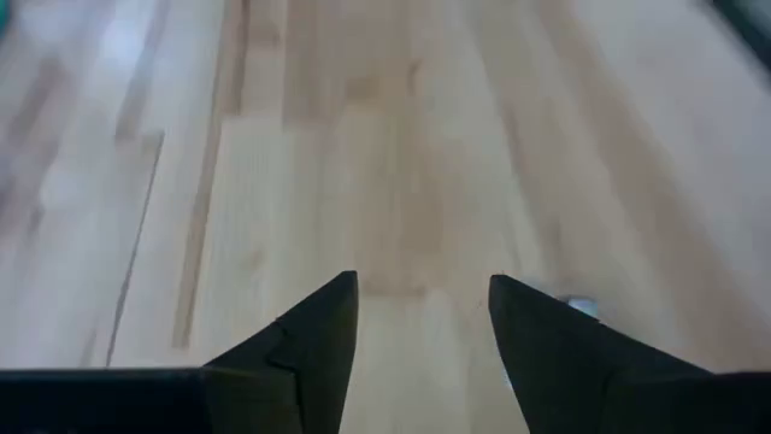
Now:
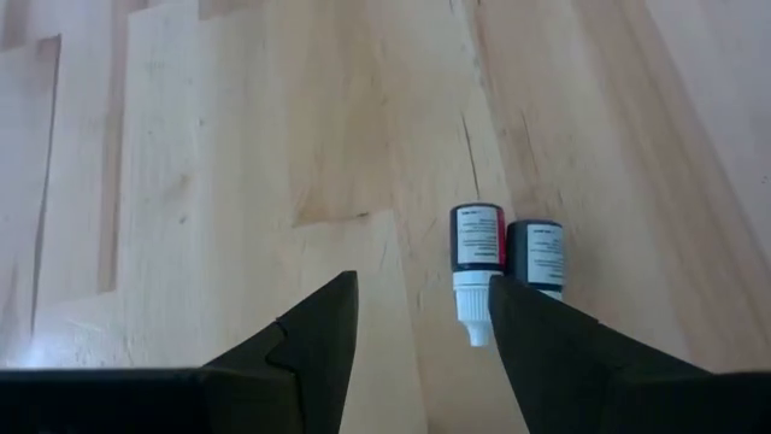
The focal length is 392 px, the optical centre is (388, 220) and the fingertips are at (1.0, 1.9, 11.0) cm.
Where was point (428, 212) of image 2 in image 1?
[476, 294]
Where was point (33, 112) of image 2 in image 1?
[131, 191]
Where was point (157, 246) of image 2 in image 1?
[229, 310]
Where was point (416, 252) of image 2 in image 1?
[466, 328]
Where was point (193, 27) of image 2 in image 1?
[276, 134]
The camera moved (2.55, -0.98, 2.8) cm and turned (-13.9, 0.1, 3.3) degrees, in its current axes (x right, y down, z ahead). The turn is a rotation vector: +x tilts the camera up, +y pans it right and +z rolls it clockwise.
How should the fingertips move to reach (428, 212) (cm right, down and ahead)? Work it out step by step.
Same point in image 1: (476, 294)
Lens distortion: small
Without the rotation = (476, 294) rotated by (13.9, -0.1, -3.3) degrees = (475, 193)
Shift in x = 475 - 428 = 47 px
Pixels from centre = 475 - 388 = 87 px
Depth = (focal length * move right - pixels from centre * move ahead) / shift = (392 * 2.55 - 87 * 2.8) / 47 = (999.6 - 243.6) / 47 = 756 / 47 = 16.1 cm
Right of the camera = (x - centre x) * depth / focal length = (428 - 388) * 16.1 / 392 = 1.6 cm
Down from the camera = (y - centre y) * depth / focal length = (212 - 220) * 16.1 / 392 = -0.3 cm
From the fingertips = (right, down, depth) - fingertips = (1.6, -0.3, 16.1) - (1.0, 1.9, 11.0) = (0.6, -2.2, 5.1) cm
Would closing now pinch that exact spot? no
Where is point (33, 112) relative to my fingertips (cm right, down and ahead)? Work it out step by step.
Same point in image 1: (131, 191)
Lens distortion: small
Without the rotation = (131, 191) rotated by (13.9, -0.1, -3.3) degrees = (114, 108)
Shift in x = 114 - 33 = 81 px
Pixels from centre = 114 - 388 = -274 px
Depth = (focal length * move right - pixels from centre * move ahead) / shift = (392 * 2.55 - (-274) * 2.8) / 81 = (999.6 - (-767.2)) / 81 = 1766.8 / 81 = 21.8 cm
Right of the camera: about -20.1 cm
Down from the camera: about -6.1 cm
From the fingertips = (right, down, depth) - fingertips = (-20.1, -6.1, 21.8) - (1.0, 1.9, 11.0) = (-21.1, -8.0, 10.8) cm
Would closing now pinch that exact spot? no
